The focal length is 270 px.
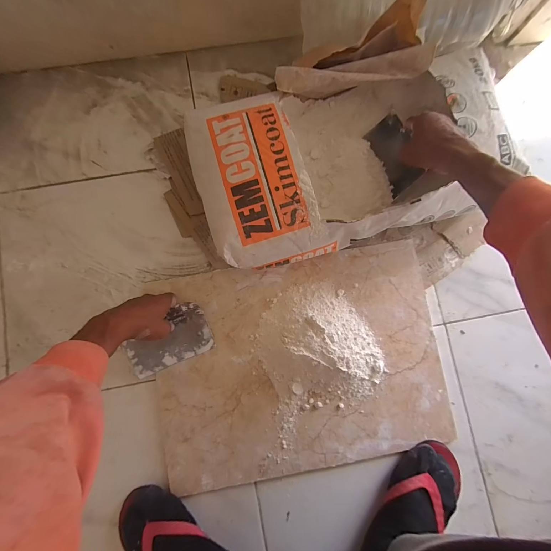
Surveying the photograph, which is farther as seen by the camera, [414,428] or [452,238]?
[452,238]

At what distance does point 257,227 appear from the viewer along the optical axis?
401 mm

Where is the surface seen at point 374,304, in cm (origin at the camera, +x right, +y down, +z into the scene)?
(18.5, 5.4, 50.7)

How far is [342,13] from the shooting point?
0.42 m

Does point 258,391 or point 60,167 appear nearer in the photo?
point 258,391

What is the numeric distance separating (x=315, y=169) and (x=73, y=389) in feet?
1.59

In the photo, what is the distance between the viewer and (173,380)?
481mm

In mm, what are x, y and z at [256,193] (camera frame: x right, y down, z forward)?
(-28, -120, 395)

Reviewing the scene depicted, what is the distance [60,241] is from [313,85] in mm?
541

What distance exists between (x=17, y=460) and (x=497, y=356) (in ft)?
2.29

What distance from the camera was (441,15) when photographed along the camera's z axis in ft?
1.44

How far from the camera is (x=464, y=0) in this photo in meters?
0.43

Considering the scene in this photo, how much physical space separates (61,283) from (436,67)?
0.76m

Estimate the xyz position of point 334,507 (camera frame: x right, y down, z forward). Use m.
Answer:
(0.102, 0.401, 0.467)

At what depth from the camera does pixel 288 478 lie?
0.47 meters

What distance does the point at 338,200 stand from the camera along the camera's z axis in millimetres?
503

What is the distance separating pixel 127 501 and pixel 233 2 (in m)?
0.91

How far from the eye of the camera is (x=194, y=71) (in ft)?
1.90

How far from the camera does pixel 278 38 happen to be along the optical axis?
582 mm

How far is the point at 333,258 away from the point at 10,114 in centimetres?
73.4

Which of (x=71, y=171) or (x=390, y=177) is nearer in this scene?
(x=390, y=177)
